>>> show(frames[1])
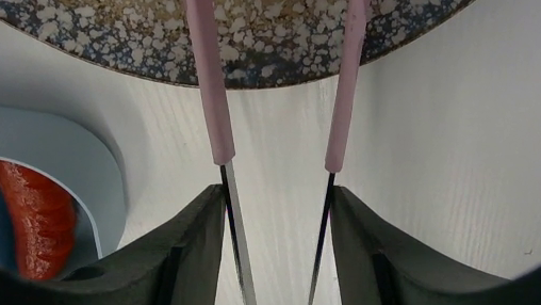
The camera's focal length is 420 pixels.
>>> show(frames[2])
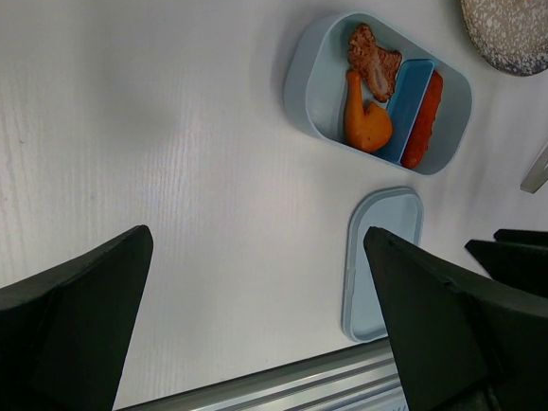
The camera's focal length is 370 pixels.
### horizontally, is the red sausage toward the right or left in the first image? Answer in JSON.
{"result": "left"}

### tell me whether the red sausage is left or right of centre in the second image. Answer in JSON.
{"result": "right"}

